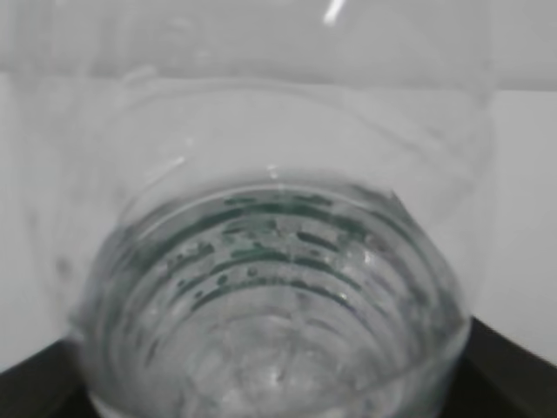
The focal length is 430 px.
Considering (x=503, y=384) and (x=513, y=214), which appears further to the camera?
(x=513, y=214)

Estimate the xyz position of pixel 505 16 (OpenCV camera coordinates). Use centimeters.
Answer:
(16.8, -13.3, 32.3)

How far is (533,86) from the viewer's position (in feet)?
1.16

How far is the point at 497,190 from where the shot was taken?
9.16 inches

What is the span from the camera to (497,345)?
0.08 meters

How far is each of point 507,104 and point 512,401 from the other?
300 millimetres

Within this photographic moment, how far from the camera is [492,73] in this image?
350 mm

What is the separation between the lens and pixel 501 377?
0.07 m

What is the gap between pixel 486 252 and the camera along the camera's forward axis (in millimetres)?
195

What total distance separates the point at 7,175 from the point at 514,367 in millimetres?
281

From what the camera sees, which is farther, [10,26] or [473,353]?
[10,26]

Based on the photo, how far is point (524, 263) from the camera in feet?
0.62

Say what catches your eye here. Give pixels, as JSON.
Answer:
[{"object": "water", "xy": [271, 367]}, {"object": "bottle", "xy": [278, 288]}]

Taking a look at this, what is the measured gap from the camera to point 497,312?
0.555 feet

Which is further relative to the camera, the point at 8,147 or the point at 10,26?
the point at 10,26

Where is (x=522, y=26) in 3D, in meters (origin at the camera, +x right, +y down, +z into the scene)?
(0.183, -0.126, 0.325)

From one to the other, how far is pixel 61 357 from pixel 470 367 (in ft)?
0.23

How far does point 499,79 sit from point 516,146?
0.11 metres
